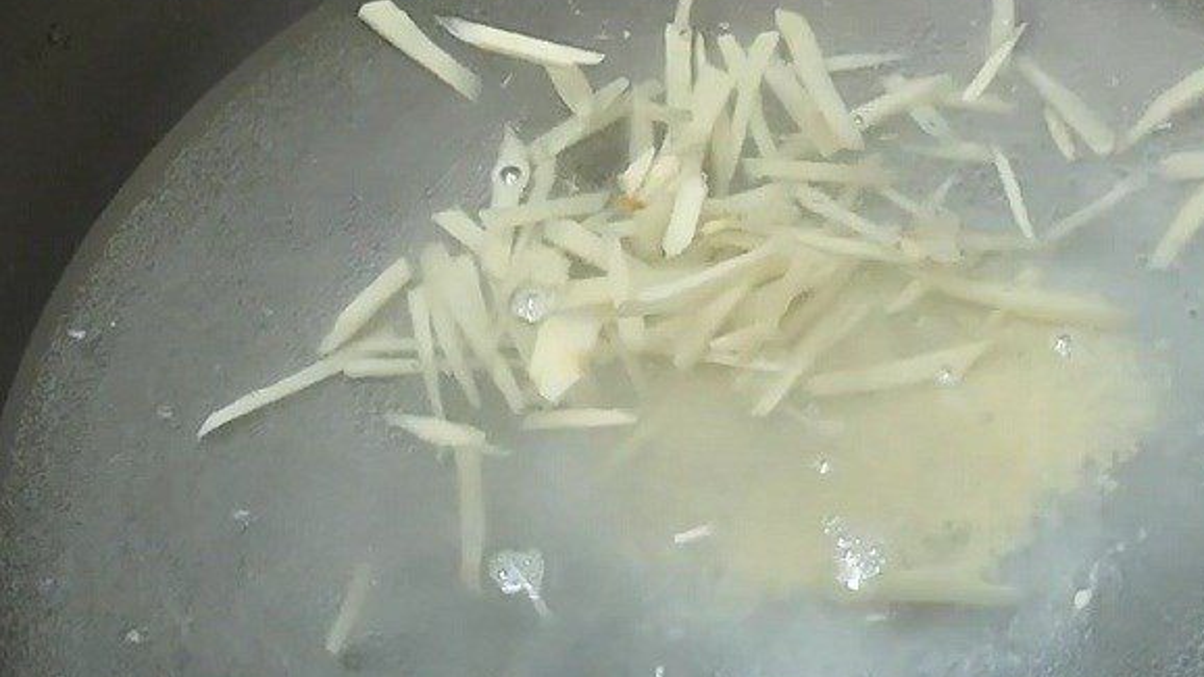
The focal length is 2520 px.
length estimate for the pale yellow ginger sliver at [519, 44] = 3 cm
the pale yellow ginger sliver at [519, 44] camera range = 45 cm
